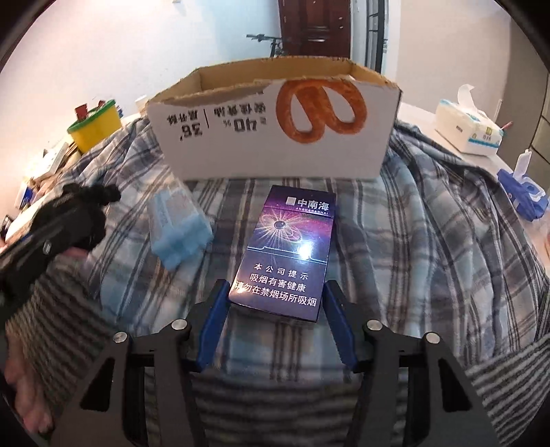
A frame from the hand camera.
Is the spot at <150, 87> or the spot at <206, 138> the nearer one? -> The spot at <206, 138>.
How far away does the spot at <393, 68> sit from the point where this was shot, in cm? -> The spot at <393, 68> sits about 89.6 cm away.
Compute the depth of the spot at <161, 324> in camera coordinates. I need it in cm. -> It's roughly 11.4 cm from the lens.
Between the spot at <361, 194> and the spot at <362, 261>, what's closest to the camera? -> The nearer one is the spot at <362, 261>.
Please report the distance between the lens and the spot at <109, 181>. I need it in cm. -> Roughly 20.8 cm.
